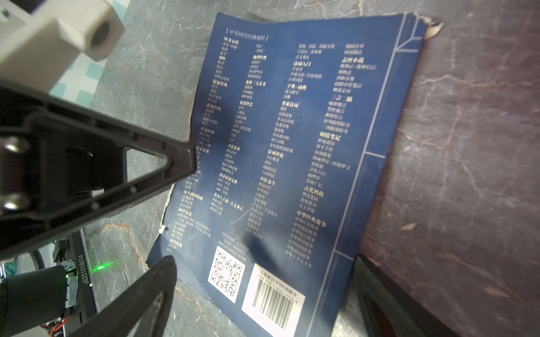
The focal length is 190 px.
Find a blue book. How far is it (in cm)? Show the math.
Position in the image: (302, 88)
Edge pixels: (230, 319), (322, 20)
Size in pixels = sqrt((322 - 230)**2 + (319 - 20)**2) = 313 px
Actual size ~ 20.3 cm
Distance from the camera = focal length * actual size / size in pixels = 190 * 20.3 / 313 = 12.3 cm
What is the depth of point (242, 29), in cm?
15.8
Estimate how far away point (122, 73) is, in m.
0.287
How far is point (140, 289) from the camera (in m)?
0.072
